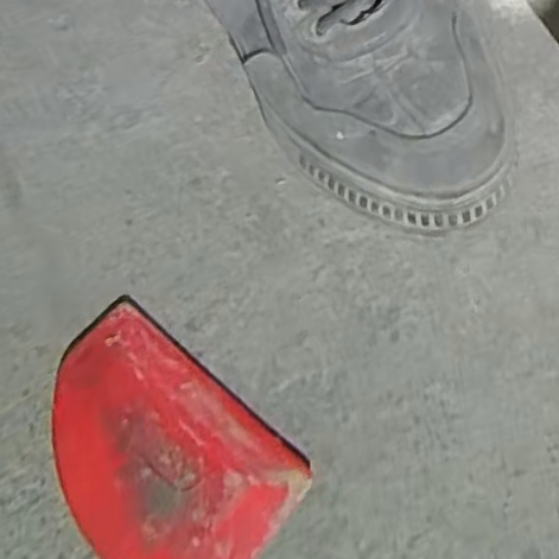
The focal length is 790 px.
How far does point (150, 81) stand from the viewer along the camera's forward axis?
396 mm

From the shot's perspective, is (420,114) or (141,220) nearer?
(420,114)

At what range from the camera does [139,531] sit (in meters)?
0.33

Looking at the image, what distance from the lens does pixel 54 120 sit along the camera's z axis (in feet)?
1.30

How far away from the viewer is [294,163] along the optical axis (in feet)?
1.22

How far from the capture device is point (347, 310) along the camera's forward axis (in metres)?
0.35

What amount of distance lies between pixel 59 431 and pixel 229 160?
13.6cm

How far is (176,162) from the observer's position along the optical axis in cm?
38.3

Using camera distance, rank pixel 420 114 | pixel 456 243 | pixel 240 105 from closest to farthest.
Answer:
pixel 420 114 < pixel 456 243 < pixel 240 105

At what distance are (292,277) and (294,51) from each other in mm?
100

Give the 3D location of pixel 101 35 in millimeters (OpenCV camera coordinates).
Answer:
(-90, -126, 407)

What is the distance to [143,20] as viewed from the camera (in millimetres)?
406

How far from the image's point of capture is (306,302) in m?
0.35

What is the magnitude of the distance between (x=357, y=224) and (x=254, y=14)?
10.4 centimetres

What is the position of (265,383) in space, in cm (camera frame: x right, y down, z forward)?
(-0.5, 4.3, 34.7)

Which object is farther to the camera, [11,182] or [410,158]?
[11,182]

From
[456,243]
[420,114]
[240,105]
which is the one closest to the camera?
[420,114]

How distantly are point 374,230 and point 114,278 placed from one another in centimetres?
11.7

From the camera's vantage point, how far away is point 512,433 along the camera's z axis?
0.33 metres

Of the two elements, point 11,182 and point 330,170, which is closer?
point 330,170

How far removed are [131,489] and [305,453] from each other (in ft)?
0.22

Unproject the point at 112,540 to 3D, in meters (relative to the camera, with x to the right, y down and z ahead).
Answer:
(-0.061, 0.097, 0.331)
